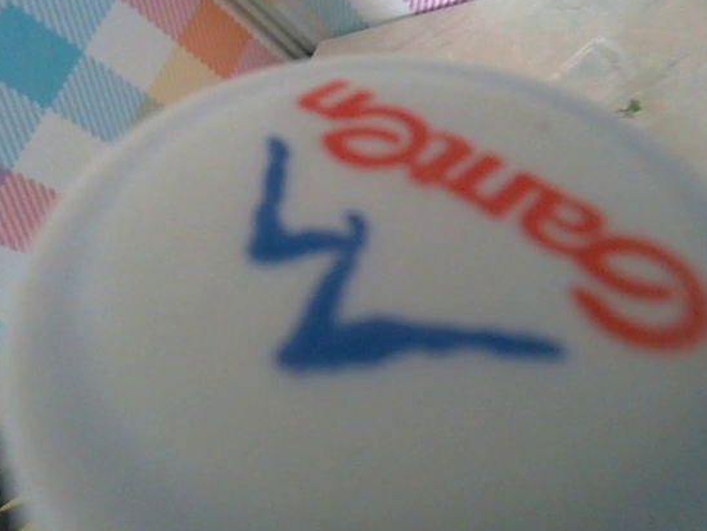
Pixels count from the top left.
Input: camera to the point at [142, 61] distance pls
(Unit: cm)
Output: 68.2 cm
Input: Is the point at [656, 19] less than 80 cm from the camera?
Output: Yes
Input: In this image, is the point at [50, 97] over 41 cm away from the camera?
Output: Yes
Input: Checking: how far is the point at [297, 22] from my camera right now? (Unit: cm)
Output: 76.0 cm
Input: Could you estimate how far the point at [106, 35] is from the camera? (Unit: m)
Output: 0.648 m
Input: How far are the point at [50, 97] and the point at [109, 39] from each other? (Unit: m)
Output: 0.107 m
